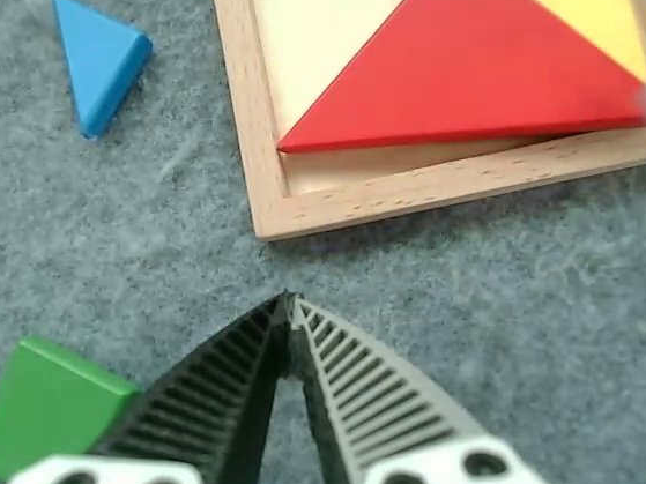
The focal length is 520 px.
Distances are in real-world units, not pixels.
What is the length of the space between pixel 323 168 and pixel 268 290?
3.6cm

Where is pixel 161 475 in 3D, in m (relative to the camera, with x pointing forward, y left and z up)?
(0.072, 0.022, -0.032)

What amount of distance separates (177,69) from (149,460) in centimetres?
11.3

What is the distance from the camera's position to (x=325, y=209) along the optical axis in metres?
0.133

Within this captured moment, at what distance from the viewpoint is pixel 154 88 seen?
154 millimetres

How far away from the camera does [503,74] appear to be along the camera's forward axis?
0.130 meters

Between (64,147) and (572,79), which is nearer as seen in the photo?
(572,79)

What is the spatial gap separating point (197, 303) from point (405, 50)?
8.7 centimetres

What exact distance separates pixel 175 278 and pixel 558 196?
0.104 meters

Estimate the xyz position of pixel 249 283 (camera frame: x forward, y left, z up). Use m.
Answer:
(0.142, 0.020, -0.011)

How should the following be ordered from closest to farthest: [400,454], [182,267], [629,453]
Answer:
1. [400,454]
2. [629,453]
3. [182,267]

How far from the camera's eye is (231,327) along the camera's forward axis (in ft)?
0.366

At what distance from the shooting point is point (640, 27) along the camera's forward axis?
0.128m

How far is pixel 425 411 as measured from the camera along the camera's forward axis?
0.086 metres

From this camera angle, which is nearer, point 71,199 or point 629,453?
point 629,453

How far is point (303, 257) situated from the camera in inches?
5.54

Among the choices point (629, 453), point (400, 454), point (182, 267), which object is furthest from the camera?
point (182, 267)

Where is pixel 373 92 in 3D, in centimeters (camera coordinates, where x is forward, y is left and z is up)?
(13.4, -1.3, 3.8)

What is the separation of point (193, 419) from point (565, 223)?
100mm

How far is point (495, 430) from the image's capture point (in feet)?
0.419

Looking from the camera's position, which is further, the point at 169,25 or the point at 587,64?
the point at 169,25

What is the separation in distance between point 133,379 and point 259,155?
7.0 cm

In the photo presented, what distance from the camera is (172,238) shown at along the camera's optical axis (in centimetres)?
14.7
